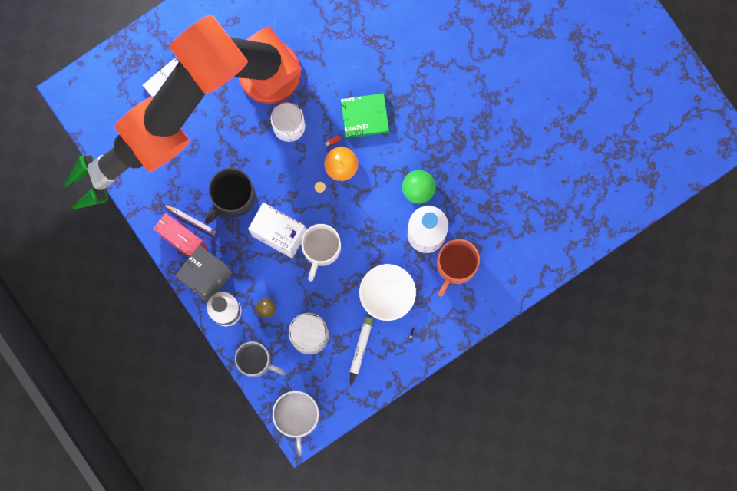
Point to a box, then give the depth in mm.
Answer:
(365, 115), 5040 mm

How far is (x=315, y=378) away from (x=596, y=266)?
0.914 m

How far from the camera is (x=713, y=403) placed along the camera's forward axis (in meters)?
5.639

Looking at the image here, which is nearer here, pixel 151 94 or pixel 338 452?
pixel 151 94

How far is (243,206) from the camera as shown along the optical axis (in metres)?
4.941

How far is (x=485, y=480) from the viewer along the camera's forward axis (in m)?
5.626

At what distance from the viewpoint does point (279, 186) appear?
505.7 cm

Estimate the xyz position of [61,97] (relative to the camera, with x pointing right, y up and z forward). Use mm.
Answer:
(-617, 297, 5072)

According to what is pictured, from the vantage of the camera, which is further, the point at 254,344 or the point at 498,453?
the point at 498,453

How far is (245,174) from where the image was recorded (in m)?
4.946

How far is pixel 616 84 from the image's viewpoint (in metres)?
5.073

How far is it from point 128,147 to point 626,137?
1066 millimetres

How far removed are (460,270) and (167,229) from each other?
59.8cm

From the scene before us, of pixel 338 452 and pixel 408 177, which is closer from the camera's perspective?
pixel 408 177

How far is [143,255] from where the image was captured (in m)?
5.669

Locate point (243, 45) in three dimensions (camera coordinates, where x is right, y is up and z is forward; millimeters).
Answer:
(-226, 363, 4586)

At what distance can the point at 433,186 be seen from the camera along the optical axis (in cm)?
500.5

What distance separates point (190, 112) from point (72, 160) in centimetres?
122.4
